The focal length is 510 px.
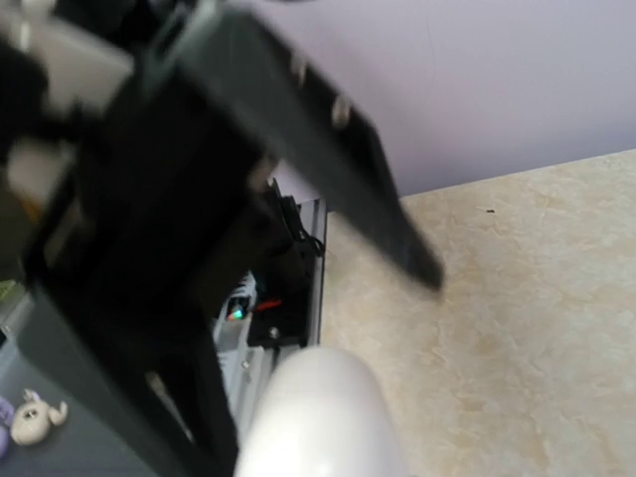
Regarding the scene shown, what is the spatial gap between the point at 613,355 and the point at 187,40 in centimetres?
43.6

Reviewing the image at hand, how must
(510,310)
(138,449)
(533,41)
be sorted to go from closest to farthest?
(138,449) → (510,310) → (533,41)

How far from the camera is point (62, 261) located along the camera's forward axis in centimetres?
14.8

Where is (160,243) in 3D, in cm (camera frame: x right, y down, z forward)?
(-4.7, 0.2, 15.3)

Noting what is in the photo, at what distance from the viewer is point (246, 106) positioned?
0.365 feet

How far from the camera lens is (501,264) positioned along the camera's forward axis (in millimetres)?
550

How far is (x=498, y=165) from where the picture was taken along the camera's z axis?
29.66 inches

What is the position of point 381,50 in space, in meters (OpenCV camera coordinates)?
(0.094, -0.260, 0.672)

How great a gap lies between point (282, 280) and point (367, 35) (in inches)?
13.84

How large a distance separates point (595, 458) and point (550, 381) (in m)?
0.08

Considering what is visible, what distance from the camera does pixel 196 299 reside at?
0.17 m

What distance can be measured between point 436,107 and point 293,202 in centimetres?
29.7

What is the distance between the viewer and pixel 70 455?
18.98 inches

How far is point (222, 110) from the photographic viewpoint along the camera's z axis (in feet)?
0.45

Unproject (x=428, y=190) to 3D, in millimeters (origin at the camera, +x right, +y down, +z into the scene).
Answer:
(182, -76, 786)

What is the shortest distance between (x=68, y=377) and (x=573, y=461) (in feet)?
1.19

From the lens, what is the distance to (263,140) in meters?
0.11

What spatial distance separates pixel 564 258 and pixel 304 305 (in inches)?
11.71

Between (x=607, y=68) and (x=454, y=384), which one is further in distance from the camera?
(x=607, y=68)

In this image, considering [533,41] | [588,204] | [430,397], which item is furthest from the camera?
[533,41]

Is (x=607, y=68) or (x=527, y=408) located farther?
(x=607, y=68)

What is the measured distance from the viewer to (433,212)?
26.93 inches
